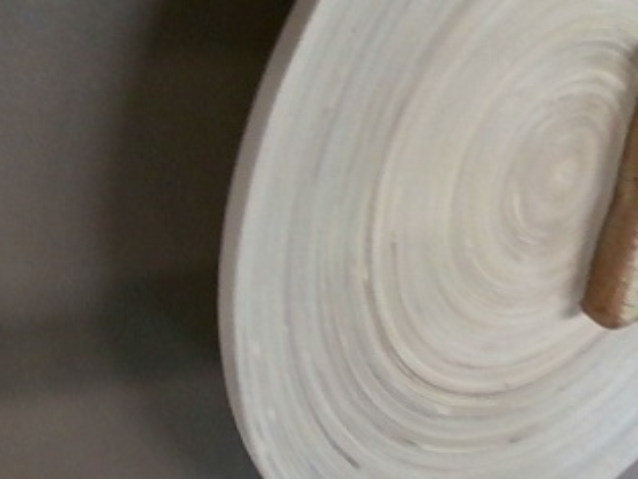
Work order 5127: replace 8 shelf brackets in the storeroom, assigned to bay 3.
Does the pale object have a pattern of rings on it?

Yes, it does.

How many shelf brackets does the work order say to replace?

The work order says to replace 8 shelf brackets.

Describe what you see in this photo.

A large, round, whitish disc with fine concentric rings takes up most of the view. Part of a brown object with a rounded end, which looks wooden, comes in at the right edge. The background on the left is a plain, dark greyish-brown with soft shadows.

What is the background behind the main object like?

It is a plain, dark greyish-brown surface with soft shadows.

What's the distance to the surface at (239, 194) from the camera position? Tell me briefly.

In camera coordinates, the surface at (239, 194) has a depth of 18.1cm.

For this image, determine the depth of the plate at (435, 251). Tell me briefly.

Relative to the camera, the plate at (435, 251) sits at a depth of 27.0cm.

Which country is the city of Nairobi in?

Kenya

